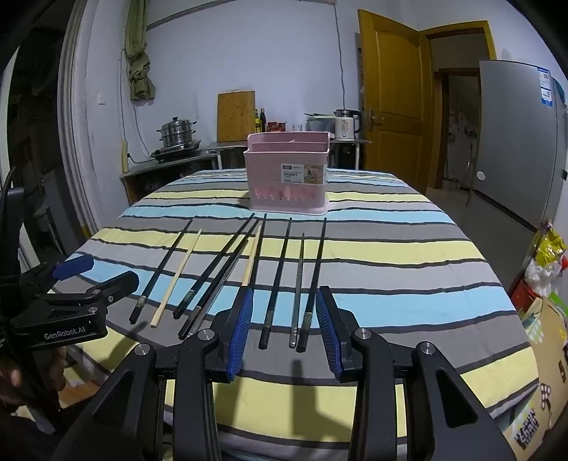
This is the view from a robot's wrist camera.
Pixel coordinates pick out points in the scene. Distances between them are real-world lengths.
spatial distance the spot at pixel (308, 54) to the spot at pixel (391, 130):
1.0 m.
spatial distance the spot at pixel (394, 157) to the spot at pixel (275, 292):
1.9 m.
spatial distance the spot at pixel (273, 277) to the spot at pixel (315, 51):
2.1 m.
depth reading for the spot at pixel (391, 130):
1.5 m.
